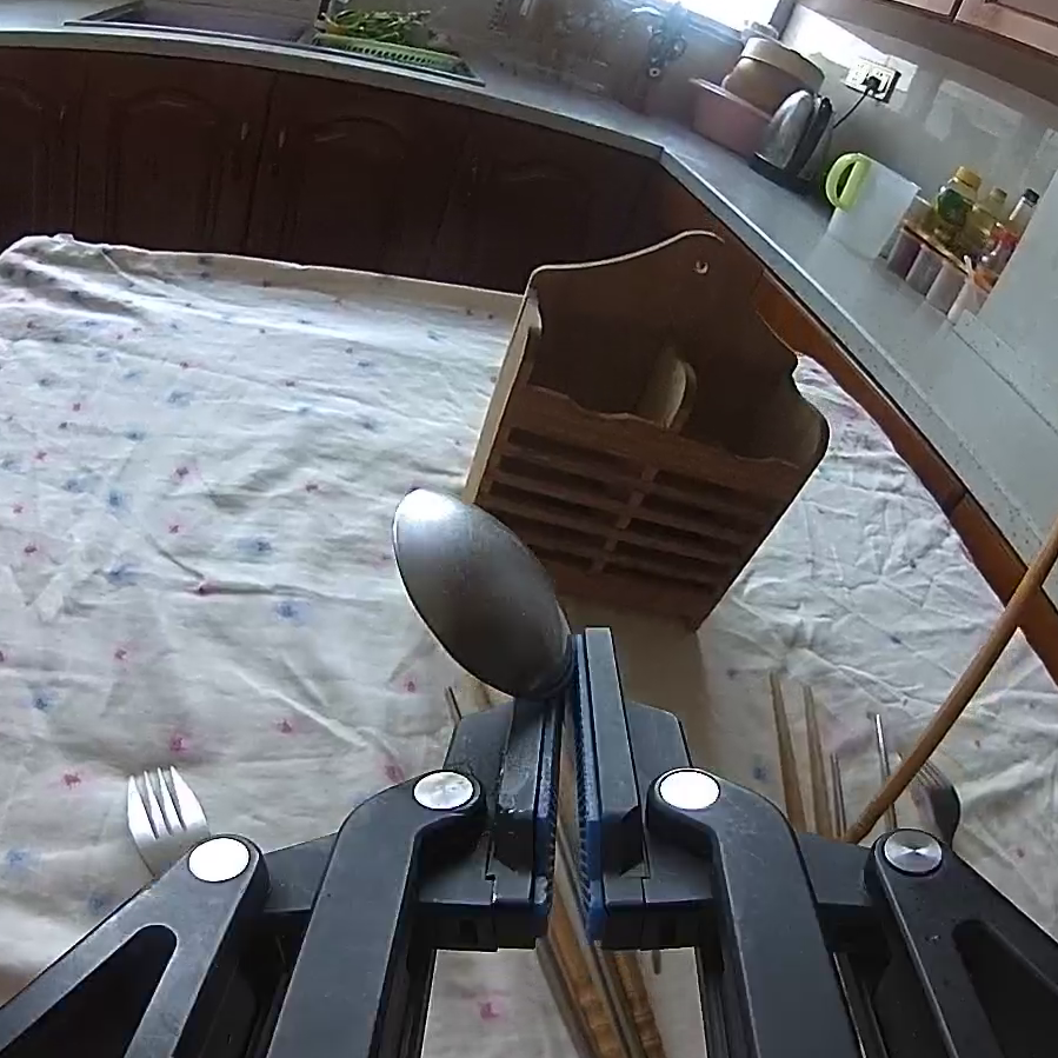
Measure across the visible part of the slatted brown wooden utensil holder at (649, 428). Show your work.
Real span: about 18.9 cm
Opposite edges: (600, 600), (718, 239)
Span in the image = sqrt((718 - 600)^2 + (600 - 239)^2) = 380 px
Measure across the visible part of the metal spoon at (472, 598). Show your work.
Real span: about 1.9 cm
Opposite edges: (432, 631), (530, 552)
Span in the image = sqrt((530 - 432)^2 + (631 - 552)^2) = 126 px
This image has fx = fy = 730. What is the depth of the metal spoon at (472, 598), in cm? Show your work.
Depth = focal length * real span / span in the image = 730 * 1.9 / 126 = 11.0 cm
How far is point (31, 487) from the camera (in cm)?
29.3
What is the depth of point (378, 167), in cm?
118.5
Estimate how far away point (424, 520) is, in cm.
10.7
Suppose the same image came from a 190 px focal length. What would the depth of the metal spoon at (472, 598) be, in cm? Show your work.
Depth = focal length * real span / span in the image = 190 * 1.9 / 126 = 2.9 cm
